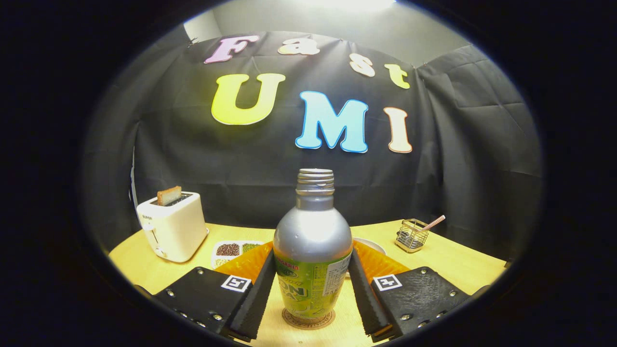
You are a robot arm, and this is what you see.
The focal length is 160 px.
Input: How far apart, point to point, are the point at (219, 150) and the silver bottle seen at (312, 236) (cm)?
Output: 55.7 centimeters
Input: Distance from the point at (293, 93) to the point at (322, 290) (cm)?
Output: 68.5 centimeters
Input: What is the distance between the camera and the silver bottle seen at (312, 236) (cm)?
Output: 9.4 centimeters
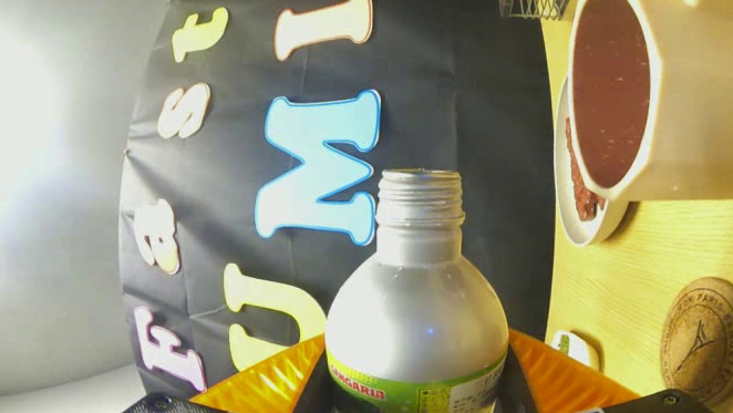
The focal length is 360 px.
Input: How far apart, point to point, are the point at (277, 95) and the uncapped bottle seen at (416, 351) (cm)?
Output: 78.0 centimeters
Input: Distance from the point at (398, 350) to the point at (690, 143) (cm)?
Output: 9.6 centimeters
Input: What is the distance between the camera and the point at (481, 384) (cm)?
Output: 9.7 centimeters
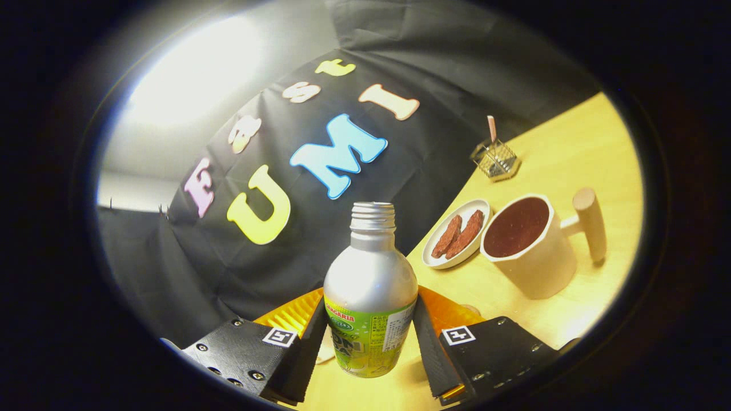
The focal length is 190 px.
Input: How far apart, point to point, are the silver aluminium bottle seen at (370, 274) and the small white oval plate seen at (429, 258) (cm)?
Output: 27.7 centimeters
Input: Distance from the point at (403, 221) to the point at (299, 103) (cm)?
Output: 78.8 centimeters
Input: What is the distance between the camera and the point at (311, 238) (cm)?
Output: 63.0 centimeters
